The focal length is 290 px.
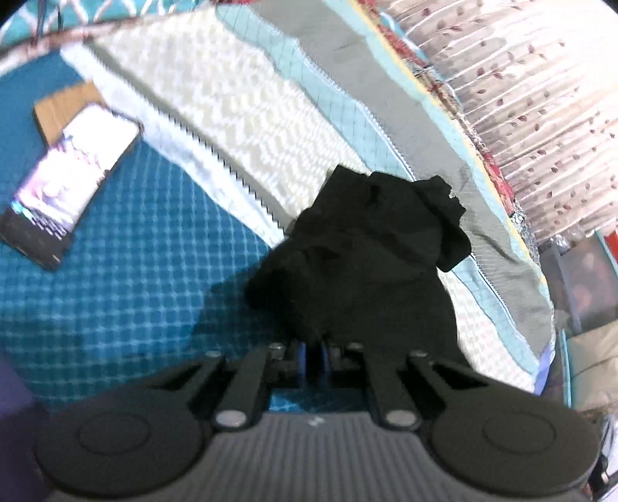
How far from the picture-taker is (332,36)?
1.609 feet

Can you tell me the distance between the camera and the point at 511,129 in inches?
38.36

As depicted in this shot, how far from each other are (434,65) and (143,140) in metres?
1.215

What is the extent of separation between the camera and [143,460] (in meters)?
0.040

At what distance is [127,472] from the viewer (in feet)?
0.115

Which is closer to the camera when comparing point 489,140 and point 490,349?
point 490,349

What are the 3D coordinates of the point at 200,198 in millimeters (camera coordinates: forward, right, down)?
(239, -104, -60)

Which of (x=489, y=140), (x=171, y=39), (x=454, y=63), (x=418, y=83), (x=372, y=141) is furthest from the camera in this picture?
(x=489, y=140)

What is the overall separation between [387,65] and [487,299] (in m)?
0.634

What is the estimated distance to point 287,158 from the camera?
13.36 inches

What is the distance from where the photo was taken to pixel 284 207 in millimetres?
295

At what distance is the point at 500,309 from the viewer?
639 millimetres

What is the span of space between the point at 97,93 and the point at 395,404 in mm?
352

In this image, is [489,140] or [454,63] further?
[489,140]

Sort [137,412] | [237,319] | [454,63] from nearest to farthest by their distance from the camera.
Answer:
1. [137,412]
2. [237,319]
3. [454,63]

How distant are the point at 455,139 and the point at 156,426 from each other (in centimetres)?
82.0

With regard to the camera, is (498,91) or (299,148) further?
(498,91)

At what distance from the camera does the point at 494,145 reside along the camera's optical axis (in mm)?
1076

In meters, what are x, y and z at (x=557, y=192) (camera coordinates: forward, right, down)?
(1.032, 1.223, -0.367)

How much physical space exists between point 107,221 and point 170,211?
5.6 centimetres

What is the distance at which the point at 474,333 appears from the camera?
51.7 centimetres

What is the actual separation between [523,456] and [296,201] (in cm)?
30.4

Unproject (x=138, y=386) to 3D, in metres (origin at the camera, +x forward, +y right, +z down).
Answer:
(0.065, -0.050, 0.034)
